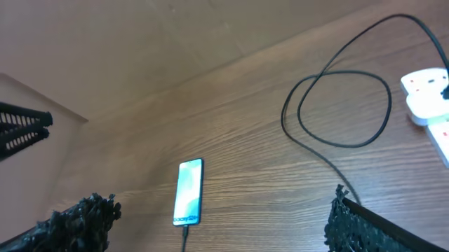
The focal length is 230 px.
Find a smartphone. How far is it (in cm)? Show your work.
Pixel: (189, 188)
Edge pixels: (185, 225), (192, 159)
Size in pixels = √((192 - 185)² + (225 - 159)²) = 66 px
Real size ≈ 16.0 cm
Depth = focal length × real size / size in pixels = 230 × 16.0 / 66 = 55.8 cm
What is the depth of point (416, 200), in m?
0.337
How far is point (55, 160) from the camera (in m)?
0.989
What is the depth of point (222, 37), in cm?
66.5
